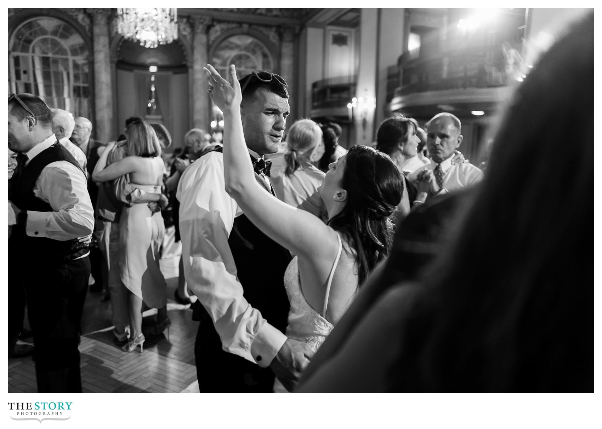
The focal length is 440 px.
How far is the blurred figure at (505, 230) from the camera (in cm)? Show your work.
Edge pixels: (591, 9), (591, 393)
Physical size: about 35.9 cm
Size in the image = 393 - 9 = 384 px
Distance = focal length * physical size / size in the image = 440 * 35.9 / 384 = 41.1 cm
